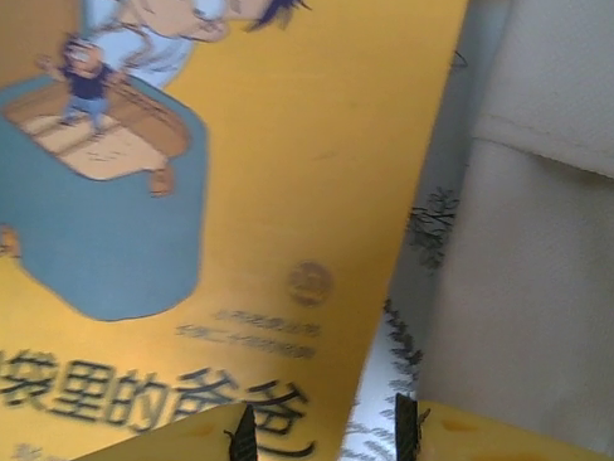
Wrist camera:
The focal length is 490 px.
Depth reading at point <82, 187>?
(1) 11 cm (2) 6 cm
1
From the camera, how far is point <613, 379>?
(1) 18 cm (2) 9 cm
2
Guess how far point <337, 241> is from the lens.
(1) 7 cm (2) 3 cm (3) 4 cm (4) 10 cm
4
